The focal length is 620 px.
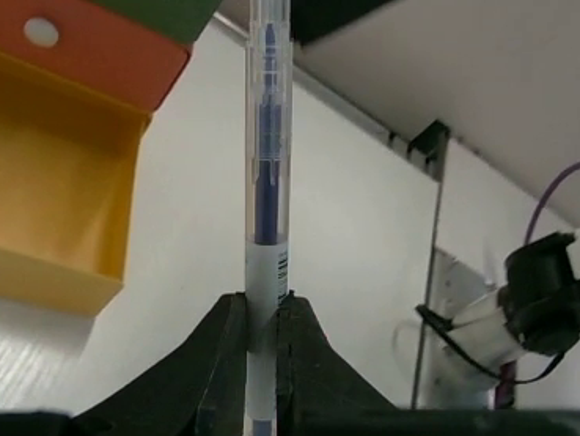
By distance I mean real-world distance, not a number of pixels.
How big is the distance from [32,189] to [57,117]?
0.07m

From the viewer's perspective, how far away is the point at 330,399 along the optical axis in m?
0.08

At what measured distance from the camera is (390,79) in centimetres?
80.3

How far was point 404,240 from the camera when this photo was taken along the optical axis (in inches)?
26.49

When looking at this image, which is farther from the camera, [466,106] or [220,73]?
[466,106]

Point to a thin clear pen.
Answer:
(266, 123)

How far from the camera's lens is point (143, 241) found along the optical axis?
49.9cm

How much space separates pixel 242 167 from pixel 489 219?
34.8cm

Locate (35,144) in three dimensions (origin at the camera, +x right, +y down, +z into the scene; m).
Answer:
(-0.201, -0.058, 0.486)

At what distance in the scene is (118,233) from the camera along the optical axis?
448 mm

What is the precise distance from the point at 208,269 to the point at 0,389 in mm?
187

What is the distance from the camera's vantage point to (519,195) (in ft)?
2.76

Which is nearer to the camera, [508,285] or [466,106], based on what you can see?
[508,285]

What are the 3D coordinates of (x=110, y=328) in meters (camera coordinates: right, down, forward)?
(-0.131, 0.080, 0.447)

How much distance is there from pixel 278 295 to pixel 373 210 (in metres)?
0.54

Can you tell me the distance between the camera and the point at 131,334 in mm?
453

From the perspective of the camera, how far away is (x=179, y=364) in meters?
0.10

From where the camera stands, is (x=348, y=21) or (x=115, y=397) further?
(x=348, y=21)
